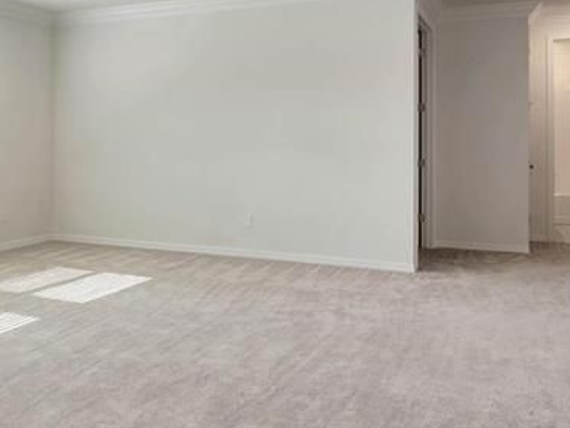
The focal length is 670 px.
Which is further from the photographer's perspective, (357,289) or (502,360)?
(357,289)

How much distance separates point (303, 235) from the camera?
6828 mm

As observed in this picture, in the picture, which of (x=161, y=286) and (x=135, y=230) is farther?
(x=135, y=230)

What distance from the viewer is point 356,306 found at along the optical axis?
515 centimetres

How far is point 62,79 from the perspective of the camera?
7386 mm

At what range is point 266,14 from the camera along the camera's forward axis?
6.72 m

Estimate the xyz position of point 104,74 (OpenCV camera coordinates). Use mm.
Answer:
(-2058, -1582, 7244)

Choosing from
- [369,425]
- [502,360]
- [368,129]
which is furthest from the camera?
[368,129]

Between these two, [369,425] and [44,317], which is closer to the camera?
[369,425]

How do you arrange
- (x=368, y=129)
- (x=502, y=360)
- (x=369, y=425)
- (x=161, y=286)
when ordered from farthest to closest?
(x=368, y=129), (x=161, y=286), (x=502, y=360), (x=369, y=425)

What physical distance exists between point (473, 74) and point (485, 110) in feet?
1.35

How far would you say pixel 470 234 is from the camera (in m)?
8.14

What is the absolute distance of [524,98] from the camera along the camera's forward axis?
25.8ft

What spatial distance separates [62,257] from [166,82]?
2.18m

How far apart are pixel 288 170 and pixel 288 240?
2.26 ft

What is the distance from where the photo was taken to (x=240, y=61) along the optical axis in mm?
6842

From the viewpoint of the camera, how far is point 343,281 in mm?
5992

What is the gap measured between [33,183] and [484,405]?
5445 mm

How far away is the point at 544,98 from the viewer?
28.9 feet

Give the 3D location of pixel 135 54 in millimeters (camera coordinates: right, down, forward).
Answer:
(-1672, -1773, 7136)

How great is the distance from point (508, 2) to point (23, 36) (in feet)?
17.2

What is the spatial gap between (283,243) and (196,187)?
107 cm

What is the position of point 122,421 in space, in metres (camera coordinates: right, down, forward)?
(-0.71, 0.88, 2.87)
